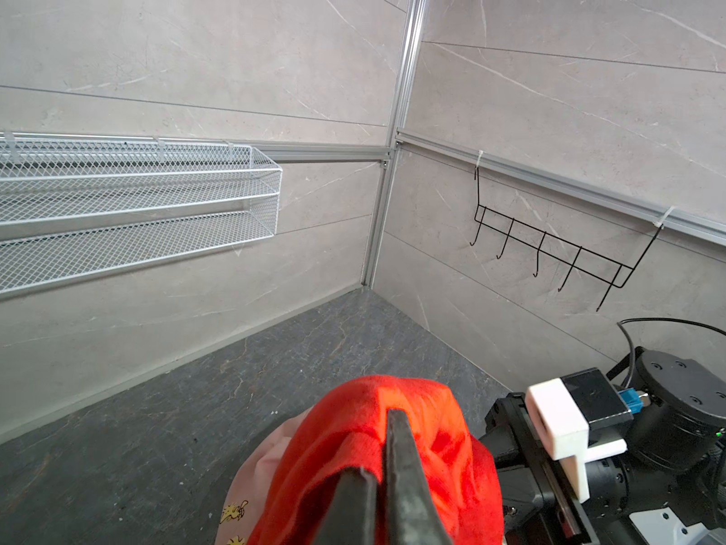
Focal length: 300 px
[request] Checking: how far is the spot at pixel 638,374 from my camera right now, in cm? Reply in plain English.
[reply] Estimated at 21.2 centimetres.
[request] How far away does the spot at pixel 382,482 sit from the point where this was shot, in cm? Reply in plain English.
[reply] Roughly 6.6 centimetres.
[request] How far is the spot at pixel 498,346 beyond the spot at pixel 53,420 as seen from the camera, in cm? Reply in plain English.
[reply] Depth difference is 25.3 centimetres.
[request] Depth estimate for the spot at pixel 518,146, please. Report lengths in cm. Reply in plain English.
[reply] Maybe 65.4 centimetres.
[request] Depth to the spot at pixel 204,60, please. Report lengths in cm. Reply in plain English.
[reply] 49.7 centimetres.
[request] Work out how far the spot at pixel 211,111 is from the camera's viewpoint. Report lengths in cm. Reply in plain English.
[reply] The depth is 53.8 centimetres.
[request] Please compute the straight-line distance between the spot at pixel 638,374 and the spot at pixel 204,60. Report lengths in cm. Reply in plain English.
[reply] I get 66.5 centimetres.
